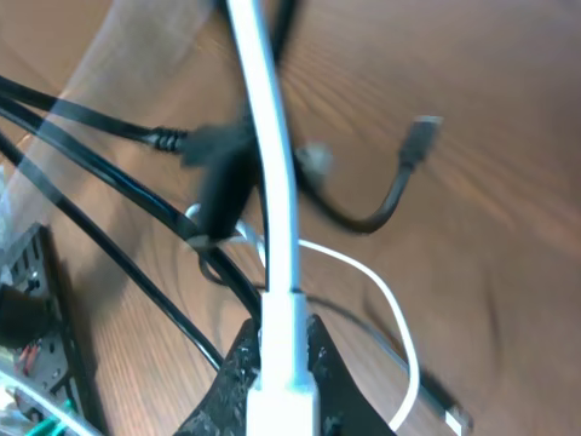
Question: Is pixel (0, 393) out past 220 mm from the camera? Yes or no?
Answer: yes

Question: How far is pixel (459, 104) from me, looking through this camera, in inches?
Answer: Somewhere near 15.1 in.

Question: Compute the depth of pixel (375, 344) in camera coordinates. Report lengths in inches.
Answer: 12.0 in.

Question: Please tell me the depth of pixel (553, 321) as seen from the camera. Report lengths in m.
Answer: About 0.266 m.

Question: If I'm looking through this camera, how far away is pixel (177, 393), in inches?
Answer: 14.1 in, roughly.

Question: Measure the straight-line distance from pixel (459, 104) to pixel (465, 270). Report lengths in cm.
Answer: Somewhere around 17.1 cm.

